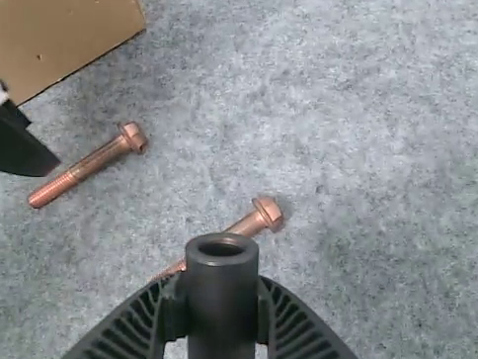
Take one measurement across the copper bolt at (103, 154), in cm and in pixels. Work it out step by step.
True size ≈ 7.2 cm
Edges: (30, 193), (143, 133)
Apparent size = √((143 − 30)² + (193 − 133)²) = 128 px
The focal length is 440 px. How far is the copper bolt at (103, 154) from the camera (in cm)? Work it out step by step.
Depth = focal length × true size ÷ apparent size = 440 × 7.2 ÷ 128 = 24.8 cm
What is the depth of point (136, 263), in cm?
23.5
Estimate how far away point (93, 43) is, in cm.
28.0
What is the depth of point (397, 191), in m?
0.23
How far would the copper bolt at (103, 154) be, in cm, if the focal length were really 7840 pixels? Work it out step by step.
Depth = focal length × true size ÷ apparent size = 7840 × 7.2 ÷ 128 = 441.0 cm
